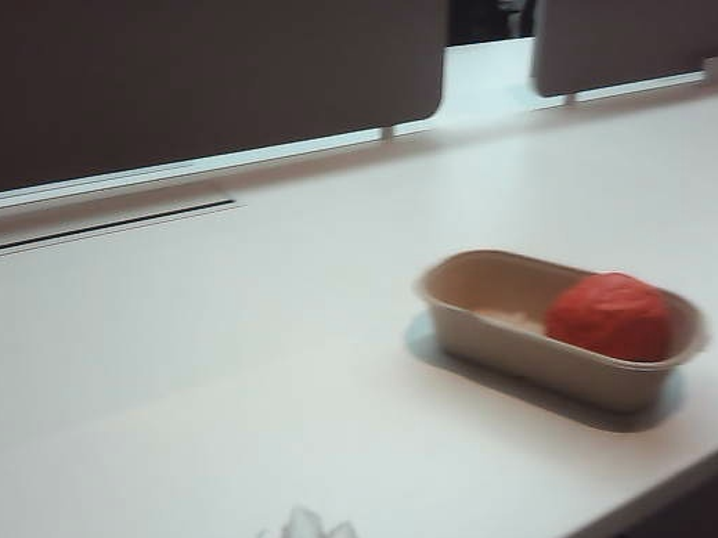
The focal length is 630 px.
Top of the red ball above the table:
0.075 m.
